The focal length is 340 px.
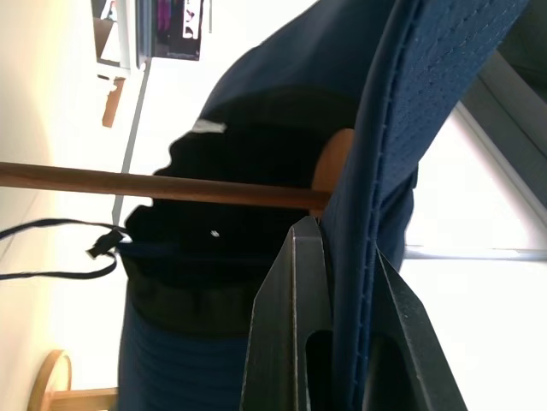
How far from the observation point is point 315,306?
63 millimetres

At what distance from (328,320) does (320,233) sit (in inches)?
0.91

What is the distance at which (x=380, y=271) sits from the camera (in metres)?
0.068

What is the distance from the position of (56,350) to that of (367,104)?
22.77 inches

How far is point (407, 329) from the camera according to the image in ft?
0.199

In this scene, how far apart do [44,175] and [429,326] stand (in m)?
0.152

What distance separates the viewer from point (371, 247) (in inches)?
2.44

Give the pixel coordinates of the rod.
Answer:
[153, 186]

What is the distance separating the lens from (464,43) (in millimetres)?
83

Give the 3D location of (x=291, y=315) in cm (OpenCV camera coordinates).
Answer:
(0.4, 2.0, 6.2)

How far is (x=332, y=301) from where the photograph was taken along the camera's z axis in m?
0.064

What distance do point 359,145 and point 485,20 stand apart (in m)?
0.053

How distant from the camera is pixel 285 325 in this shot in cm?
6.1

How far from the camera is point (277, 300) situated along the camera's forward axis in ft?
0.217

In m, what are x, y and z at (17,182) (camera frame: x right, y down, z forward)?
(-0.107, -0.009, 0.141)
